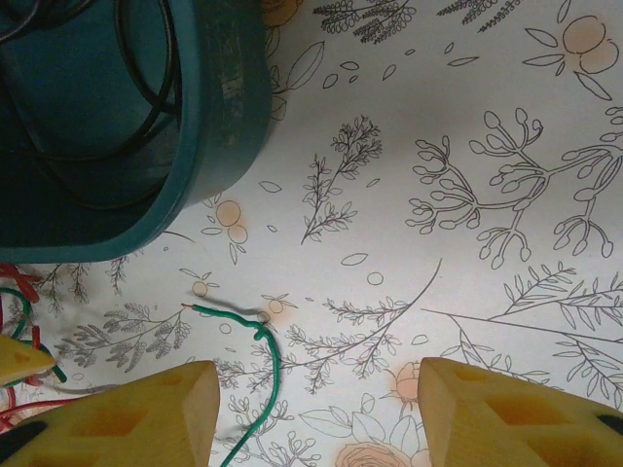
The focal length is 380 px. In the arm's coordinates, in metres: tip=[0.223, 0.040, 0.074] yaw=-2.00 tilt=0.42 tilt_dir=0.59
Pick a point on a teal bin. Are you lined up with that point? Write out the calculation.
Teal bin: at (219, 98)
Where the gripper would land: (373, 287)
Error right in the picture ~ -0.028 m
Error up in the picture ~ 0.068 m
Picture right, in the arm's axes = (cos(yaw), sin(yaw)) = (cos(-2.00), sin(-2.00)) = (-0.416, -0.909)
Picture up, in the arm's axes = (-sin(yaw), cos(yaw)) = (0.909, -0.416)
Move = error right * picture right + error up * picture up = -0.028 * (-0.416, -0.909) + 0.068 * (0.909, -0.416) = (0.073, -0.003) m
Target = tip + move = (0.223, 0.040) + (0.073, -0.003) = (0.296, 0.037) m
Distance to move = sqrt(0.073**2 + (-0.003)**2) = 0.073 m
Lined up (within 0.02 m)? 0.073 >= 0.02, so no
